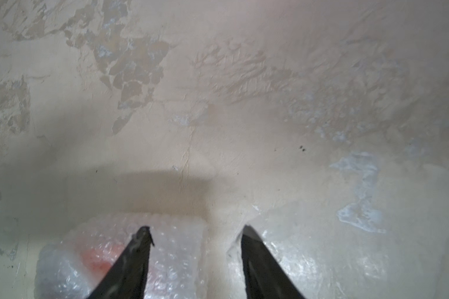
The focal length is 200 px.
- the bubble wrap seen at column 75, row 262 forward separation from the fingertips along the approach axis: 3.4 cm
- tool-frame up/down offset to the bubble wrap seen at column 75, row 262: 7.4 cm down
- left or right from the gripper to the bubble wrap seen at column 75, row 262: left
